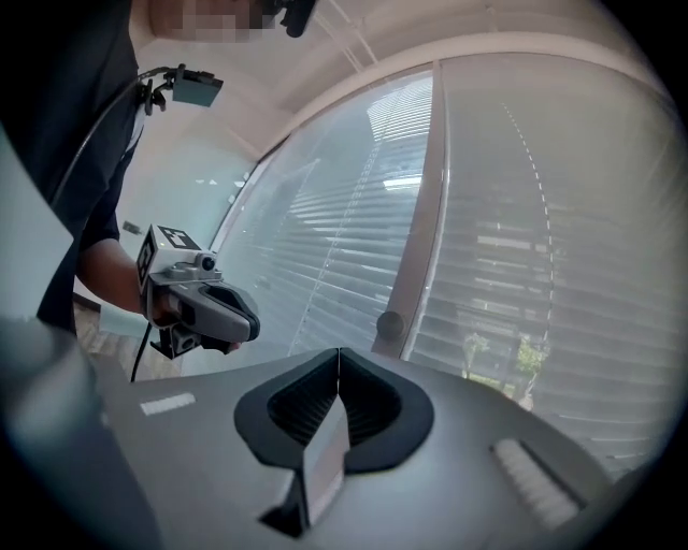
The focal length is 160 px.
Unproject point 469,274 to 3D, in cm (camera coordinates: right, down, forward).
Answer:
(14.2, 0.5, 15.1)

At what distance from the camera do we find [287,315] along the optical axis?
328 millimetres

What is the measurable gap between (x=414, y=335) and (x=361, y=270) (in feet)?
0.424

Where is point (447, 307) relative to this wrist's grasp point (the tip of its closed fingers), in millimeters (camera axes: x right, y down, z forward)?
(123, -12, 48)

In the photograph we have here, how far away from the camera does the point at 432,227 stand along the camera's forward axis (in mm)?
181

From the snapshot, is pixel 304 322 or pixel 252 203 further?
pixel 252 203

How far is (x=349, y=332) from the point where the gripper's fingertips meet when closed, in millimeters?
131

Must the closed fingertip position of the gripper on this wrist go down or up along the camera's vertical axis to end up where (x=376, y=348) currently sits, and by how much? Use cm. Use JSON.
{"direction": "down", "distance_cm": 3.3}

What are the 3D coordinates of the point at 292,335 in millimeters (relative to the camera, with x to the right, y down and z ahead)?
(-90, 129, 298)

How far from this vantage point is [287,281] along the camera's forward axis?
0.370 meters

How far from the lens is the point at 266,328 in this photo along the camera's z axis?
358 mm

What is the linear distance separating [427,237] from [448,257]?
0.034 meters

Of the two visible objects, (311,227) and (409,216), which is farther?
(311,227)

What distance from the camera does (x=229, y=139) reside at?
1.238 meters

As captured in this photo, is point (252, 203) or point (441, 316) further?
point (252, 203)

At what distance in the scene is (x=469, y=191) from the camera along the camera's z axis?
17.2 cm

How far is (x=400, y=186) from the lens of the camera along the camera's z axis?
0.874 ft

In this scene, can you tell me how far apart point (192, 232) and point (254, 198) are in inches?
39.58

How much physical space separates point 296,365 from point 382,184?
33.1 centimetres

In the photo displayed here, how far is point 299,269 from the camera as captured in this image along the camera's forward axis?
0.361 meters

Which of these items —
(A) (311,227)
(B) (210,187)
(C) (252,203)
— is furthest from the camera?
(B) (210,187)

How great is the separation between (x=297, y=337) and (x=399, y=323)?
0.667 feet

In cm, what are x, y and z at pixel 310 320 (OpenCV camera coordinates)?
(-5.3, 9.3, 28.6)

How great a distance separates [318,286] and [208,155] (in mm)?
1888

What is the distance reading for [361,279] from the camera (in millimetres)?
252

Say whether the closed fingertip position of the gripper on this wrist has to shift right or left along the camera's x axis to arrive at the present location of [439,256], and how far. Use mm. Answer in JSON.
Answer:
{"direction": "right", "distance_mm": 123}

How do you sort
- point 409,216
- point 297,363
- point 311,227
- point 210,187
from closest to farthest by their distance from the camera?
point 297,363, point 409,216, point 311,227, point 210,187
